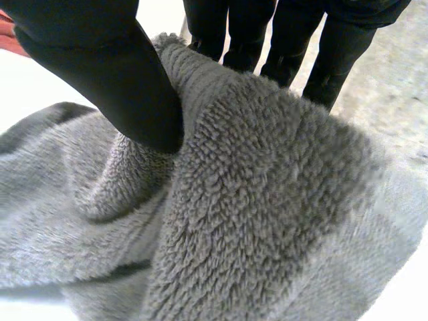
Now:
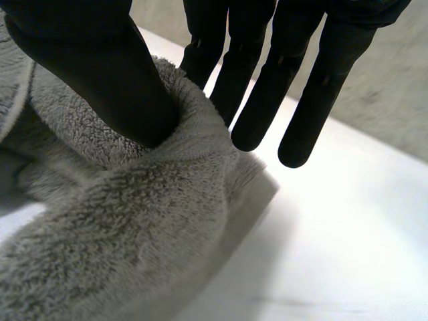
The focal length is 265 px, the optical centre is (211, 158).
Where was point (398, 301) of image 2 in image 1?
out of view
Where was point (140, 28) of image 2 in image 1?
hidden
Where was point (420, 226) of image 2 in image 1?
out of view
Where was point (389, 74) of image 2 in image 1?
out of view
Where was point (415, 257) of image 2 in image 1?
out of view
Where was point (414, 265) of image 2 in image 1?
out of view
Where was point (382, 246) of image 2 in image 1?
out of view
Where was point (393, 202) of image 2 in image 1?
out of view
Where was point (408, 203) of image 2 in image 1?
out of view
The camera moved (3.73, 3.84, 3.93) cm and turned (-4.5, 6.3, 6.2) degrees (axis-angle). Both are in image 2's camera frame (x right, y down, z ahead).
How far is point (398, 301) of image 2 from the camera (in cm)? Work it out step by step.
Same point in image 1: out of view, so can't triangulate
Estimated depth ≈ 19.3 cm
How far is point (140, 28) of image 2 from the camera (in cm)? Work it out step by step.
Same point in image 1: hidden, so can't triangulate
Estimated depth ≈ 79.8 cm
